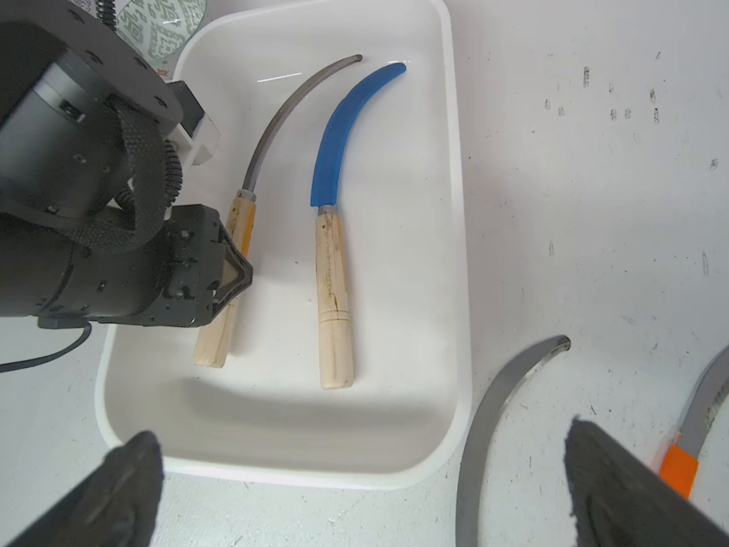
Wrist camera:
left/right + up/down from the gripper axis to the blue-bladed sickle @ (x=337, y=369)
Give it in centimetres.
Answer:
0.1 centimetres to the right; 13.4 centimetres down
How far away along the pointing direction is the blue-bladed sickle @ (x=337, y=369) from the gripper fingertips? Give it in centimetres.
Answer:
Approximately 15.1 centimetres
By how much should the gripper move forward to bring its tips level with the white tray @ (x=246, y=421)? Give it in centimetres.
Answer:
Approximately 13.8 centimetres
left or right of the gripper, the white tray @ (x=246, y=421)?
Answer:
Left
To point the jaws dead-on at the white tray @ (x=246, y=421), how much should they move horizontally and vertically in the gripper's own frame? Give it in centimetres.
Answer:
6.6 centimetres to the left; 16.9 centimetres down
